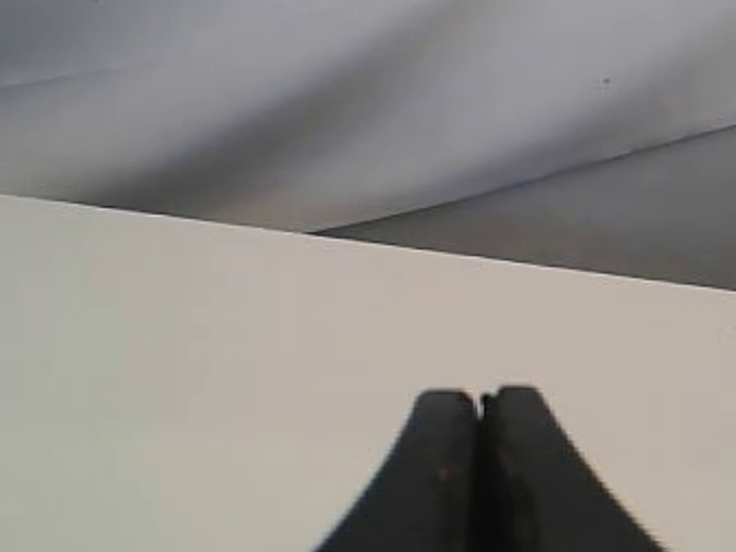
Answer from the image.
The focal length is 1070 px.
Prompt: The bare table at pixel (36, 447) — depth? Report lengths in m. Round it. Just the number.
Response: 0.47

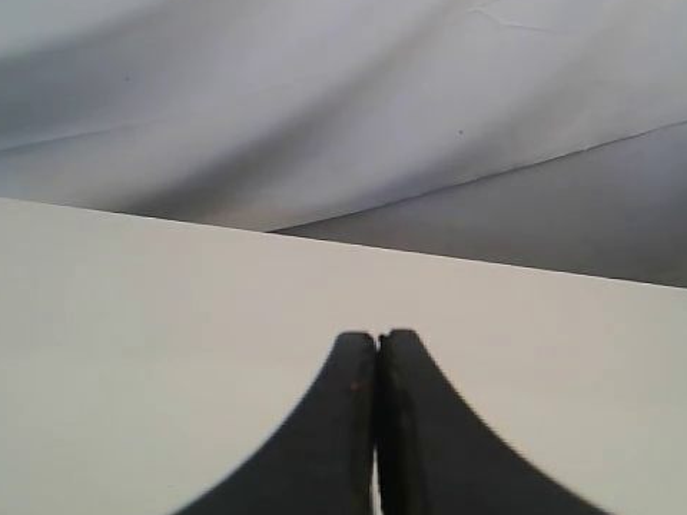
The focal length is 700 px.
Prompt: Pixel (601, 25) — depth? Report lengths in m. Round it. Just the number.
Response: 0.82

